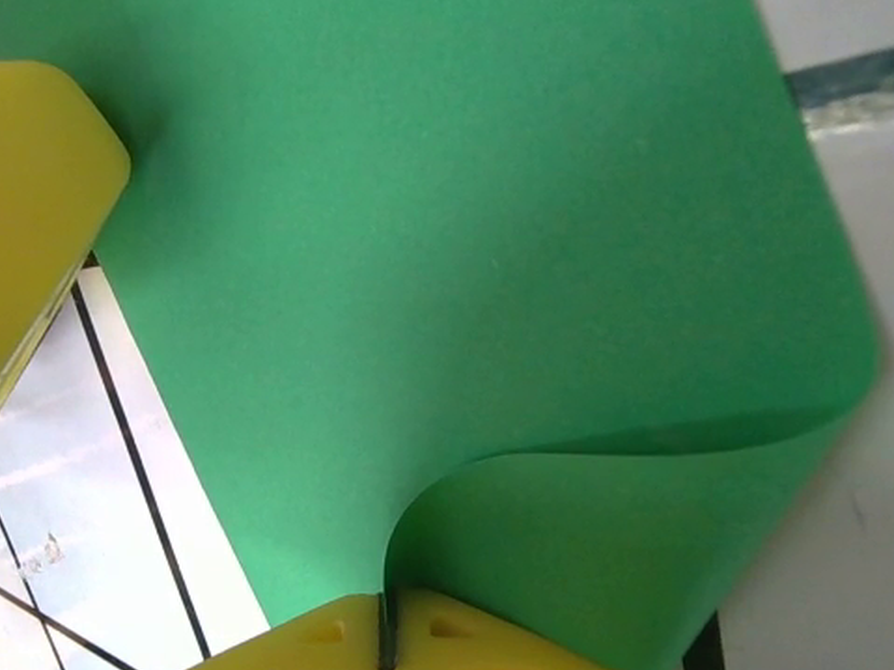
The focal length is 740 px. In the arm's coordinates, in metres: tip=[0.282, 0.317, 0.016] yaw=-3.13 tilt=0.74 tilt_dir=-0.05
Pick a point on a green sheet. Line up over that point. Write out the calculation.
Green sheet: at (474, 241)
Spot straight below the gripper: (410, 616)
Gap right in the image ≈ 0.009 m
Gap up in the image ≈ 0.051 m
Image right, in the arm's axes = (cos(yaw), sin(yaw)) = (cos(-3.13), sin(-3.13)) = (-1.000, -0.012)
Image up, in the arm's axes = (-sin(yaw), cos(yaw)) = (0.012, -1.000)
Move = gap right × image right + gap up × image up = 0.009 × (-1.000, -0.012) + 0.051 × (0.012, -1.000) = (-0.008, -0.051) m
Target = tip + move = (0.282, 0.317) + (-0.008, -0.051) = (0.274, 0.266) m
Distance to move = √((-0.008)² + (-0.051)²) = 0.052 m
Lined up before moving (within 0.02 m)? 0.052 ≥ 0.02, so no
